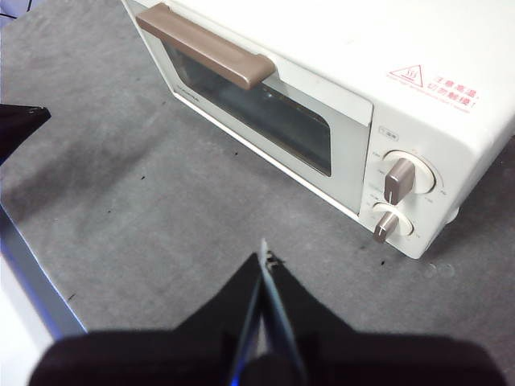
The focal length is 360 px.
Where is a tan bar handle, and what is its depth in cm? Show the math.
Location: (242, 67)
Edges: (196, 60), (211, 32)
Span in the image = √((211 − 196)² + (60 − 32)²) = 32 px
Actual span ≈ 2.5 cm
Depth = focal length × actual span ÷ span in the image = 360 × 2.5 ÷ 32 = 28.1 cm
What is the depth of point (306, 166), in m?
0.362
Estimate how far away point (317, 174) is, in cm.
35.3
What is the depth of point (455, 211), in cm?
27.5
